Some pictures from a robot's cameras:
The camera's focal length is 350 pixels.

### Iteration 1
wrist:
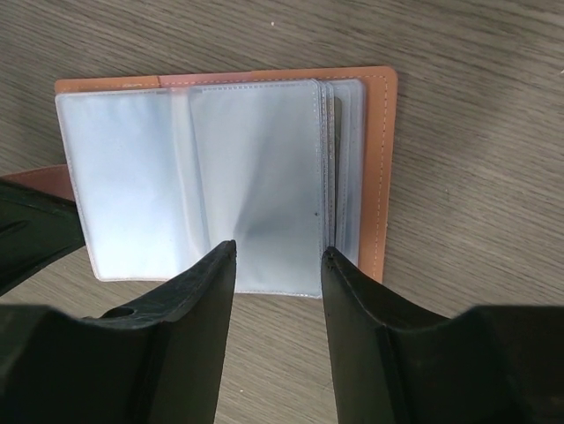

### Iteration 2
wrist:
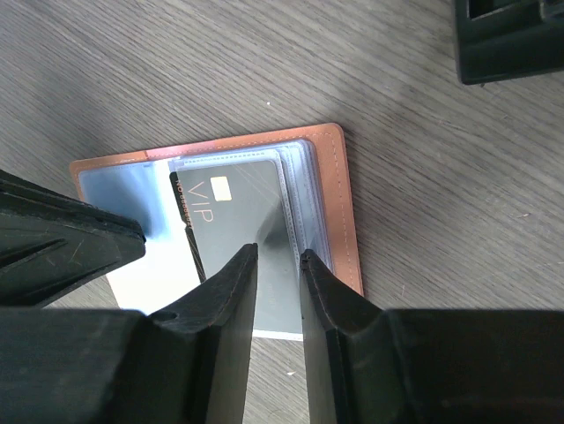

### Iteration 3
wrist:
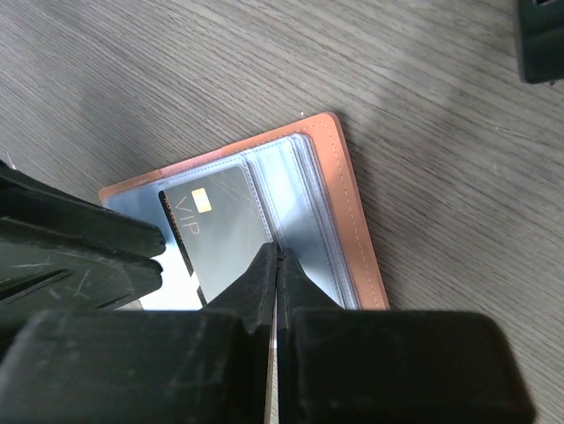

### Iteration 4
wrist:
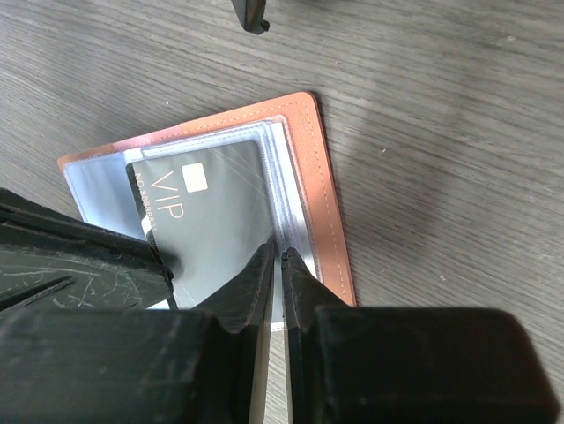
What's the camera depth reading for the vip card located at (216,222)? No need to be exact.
15 centimeters.
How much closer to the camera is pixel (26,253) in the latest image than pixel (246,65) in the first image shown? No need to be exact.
3 centimeters.
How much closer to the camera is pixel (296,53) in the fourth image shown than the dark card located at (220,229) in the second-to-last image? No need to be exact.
3 centimeters.
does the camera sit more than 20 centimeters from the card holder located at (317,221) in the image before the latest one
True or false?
False.
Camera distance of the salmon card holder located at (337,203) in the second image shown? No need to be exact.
14 centimeters.
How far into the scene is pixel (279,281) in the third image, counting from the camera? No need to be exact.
10 centimeters.
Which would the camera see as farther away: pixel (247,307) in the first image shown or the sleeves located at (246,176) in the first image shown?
Pixel (247,307) in the first image shown.
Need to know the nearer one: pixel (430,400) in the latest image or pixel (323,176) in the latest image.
Pixel (430,400) in the latest image.
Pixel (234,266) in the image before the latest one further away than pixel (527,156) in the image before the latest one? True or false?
True.
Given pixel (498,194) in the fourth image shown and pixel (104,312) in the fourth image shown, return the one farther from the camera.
Pixel (498,194) in the fourth image shown.
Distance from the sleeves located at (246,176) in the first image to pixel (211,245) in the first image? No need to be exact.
4 centimeters.
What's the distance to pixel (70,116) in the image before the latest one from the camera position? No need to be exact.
20 centimeters.
